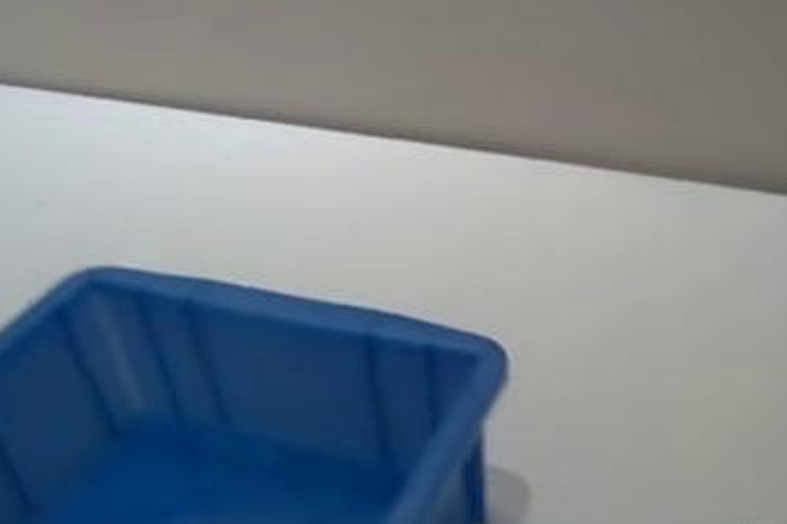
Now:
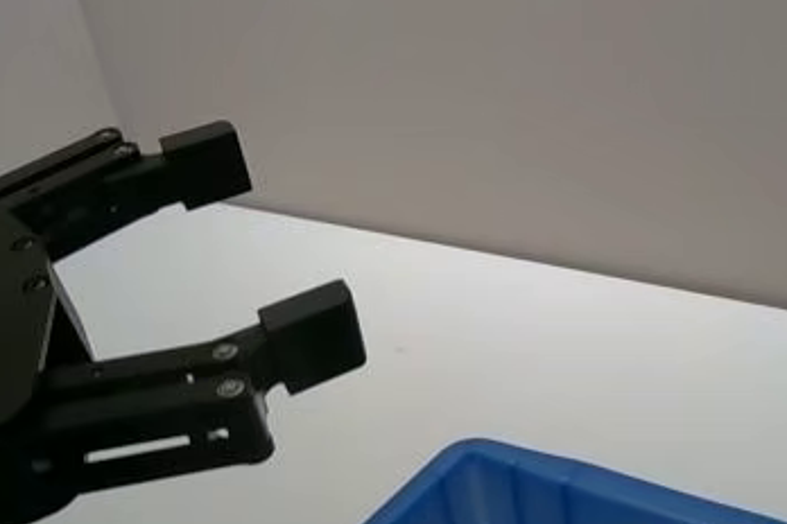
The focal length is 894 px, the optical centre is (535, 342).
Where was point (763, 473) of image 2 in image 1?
[412, 291]
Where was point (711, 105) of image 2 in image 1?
out of view
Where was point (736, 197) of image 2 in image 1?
[387, 33]
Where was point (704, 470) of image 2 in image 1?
[357, 294]
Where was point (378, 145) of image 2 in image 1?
out of view
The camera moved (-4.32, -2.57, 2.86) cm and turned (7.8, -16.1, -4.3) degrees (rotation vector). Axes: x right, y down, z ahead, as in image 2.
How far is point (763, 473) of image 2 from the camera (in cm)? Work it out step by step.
Match in image 1: (412, 291)
Lens distortion: small
Without the rotation = (412, 291) rotated by (-7.8, 16.1, 4.3) degrees = (665, 414)
Shift in x = 665 - 763 = -98 px
Pixels from centre = 665 - 535 = 130 px
Depth = (focal length × move right - pixels from centre × move ahead) / shift = (894 × (-4.32) - 130 × 2.86) / (-98) = (-3862.08 - 371.8) / (-98) = -4233.88 / (-98) = 43.2 cm
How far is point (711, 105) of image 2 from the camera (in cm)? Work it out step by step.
Match in image 1: out of view, so can't triangulate
Depth ≈ 51.7 cm
